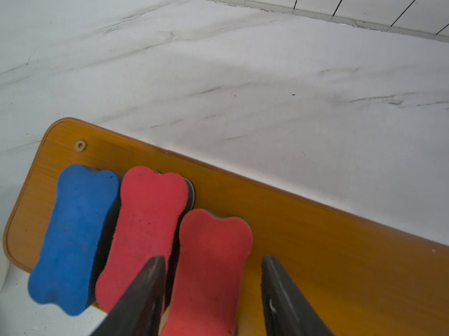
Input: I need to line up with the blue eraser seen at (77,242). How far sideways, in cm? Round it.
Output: The lateral offset of the blue eraser seen at (77,242) from the gripper fingertips is 7 centimetres left.
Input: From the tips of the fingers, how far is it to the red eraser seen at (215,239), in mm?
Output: Distance from the claw tips to the red eraser seen at (215,239) is estimated at 14 millimetres.
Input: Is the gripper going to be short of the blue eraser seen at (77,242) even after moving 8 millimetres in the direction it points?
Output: yes
